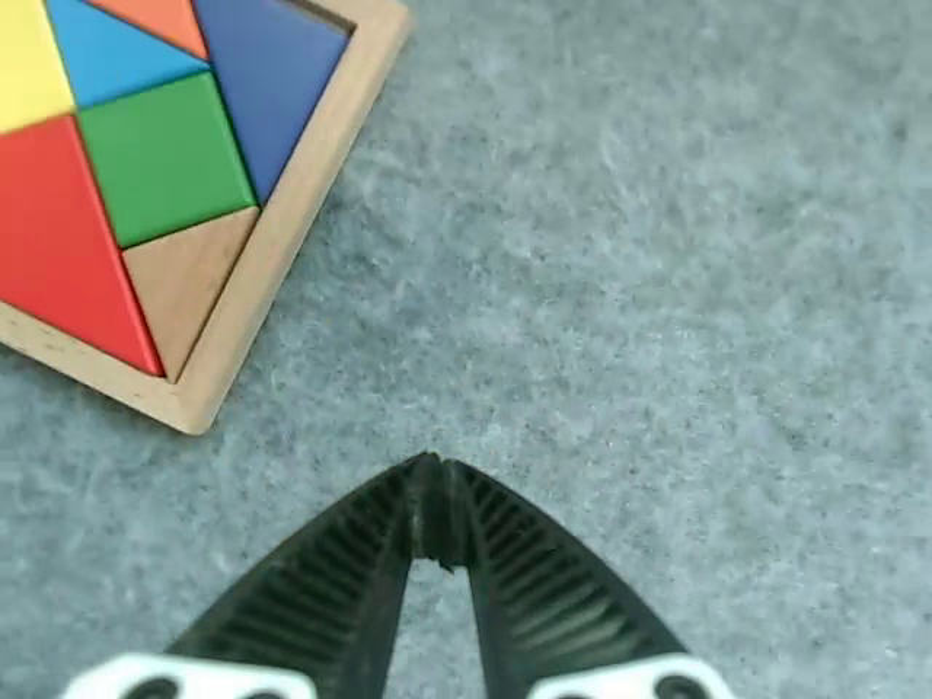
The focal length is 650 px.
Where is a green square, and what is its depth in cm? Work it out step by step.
Position in the image: (163, 152)
Endpoints: (98, 181), (233, 136)
Size in pixels = √((233 − 98)² + (181 − 136)²) = 142 px
Real size ≈ 3.5 cm
Depth = focal length × real size / size in pixels = 650 × 3.5 / 142 = 16.0 cm
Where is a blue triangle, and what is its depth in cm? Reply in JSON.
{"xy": [111, 58], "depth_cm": 16.4}
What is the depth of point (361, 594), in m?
0.090
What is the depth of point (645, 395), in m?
0.173
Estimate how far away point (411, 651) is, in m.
0.169
